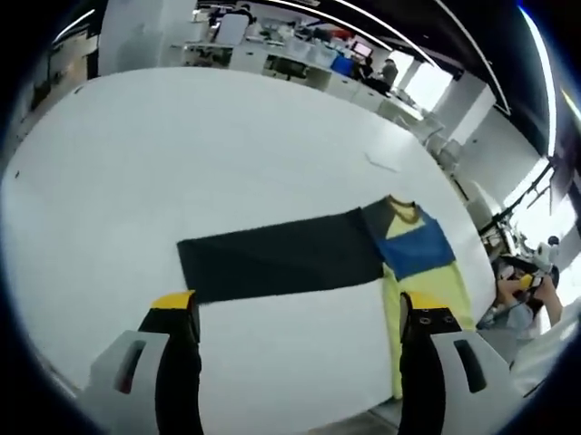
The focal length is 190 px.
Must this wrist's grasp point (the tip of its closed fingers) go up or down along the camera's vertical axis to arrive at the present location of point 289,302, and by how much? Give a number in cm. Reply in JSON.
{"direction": "down", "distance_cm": 6.6}

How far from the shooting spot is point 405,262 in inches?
13.32

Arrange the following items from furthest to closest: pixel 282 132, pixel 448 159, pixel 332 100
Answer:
pixel 448 159 > pixel 332 100 > pixel 282 132

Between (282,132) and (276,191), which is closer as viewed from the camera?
(276,191)

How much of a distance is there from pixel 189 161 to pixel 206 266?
0.672ft

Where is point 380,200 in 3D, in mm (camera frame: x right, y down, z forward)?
(196, -29, 429)

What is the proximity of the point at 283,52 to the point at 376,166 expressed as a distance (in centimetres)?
209.6

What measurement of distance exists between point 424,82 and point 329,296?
24.057 ft

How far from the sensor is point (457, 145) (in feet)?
8.70

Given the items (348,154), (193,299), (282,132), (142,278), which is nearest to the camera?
(193,299)

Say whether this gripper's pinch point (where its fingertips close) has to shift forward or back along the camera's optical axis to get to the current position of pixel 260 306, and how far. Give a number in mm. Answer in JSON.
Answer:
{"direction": "forward", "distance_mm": 91}

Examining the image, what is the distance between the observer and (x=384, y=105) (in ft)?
8.77

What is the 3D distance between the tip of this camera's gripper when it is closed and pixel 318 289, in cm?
14.7

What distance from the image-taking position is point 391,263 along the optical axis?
323 millimetres

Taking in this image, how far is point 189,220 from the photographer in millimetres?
246

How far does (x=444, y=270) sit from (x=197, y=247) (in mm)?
551

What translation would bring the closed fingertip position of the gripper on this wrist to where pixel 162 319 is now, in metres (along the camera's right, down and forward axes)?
(-0.064, 0.002, -0.059)

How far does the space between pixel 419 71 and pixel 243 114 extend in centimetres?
750.7

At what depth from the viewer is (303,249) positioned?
0.942ft

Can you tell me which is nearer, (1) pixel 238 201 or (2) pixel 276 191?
(1) pixel 238 201

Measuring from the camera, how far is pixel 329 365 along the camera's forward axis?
0.19m

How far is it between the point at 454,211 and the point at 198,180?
3.040 ft

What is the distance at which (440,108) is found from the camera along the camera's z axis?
3095 millimetres

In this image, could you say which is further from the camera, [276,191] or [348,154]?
[348,154]

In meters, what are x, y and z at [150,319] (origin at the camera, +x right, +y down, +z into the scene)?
(-0.073, 0.053, 0.062)

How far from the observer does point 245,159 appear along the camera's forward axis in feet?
1.19

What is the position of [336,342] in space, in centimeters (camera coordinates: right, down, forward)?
(5.2, 17.6, 21.5)
